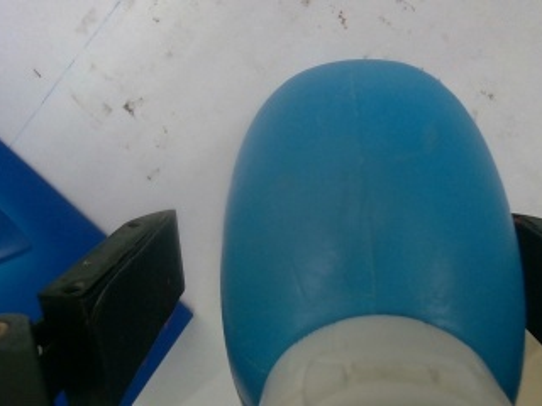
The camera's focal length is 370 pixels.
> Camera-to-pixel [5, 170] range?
22.2 centimetres
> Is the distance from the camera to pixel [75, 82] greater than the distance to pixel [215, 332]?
No
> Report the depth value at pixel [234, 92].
20.5 centimetres
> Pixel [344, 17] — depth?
19.0 centimetres
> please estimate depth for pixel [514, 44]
17.6 centimetres
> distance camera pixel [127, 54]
20.7 centimetres
